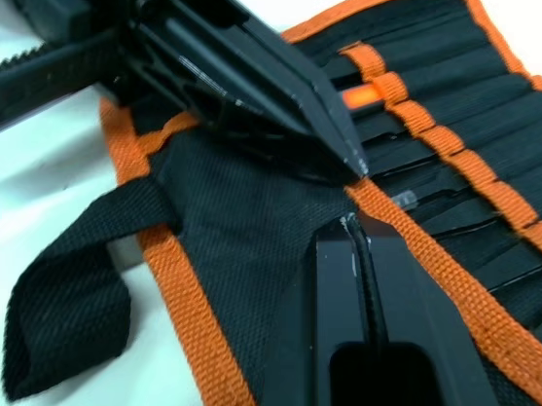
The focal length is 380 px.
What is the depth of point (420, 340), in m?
0.06
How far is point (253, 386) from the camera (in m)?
0.09
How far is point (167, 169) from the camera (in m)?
0.12
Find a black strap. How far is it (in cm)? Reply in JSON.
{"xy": [69, 296], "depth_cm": 9.3}
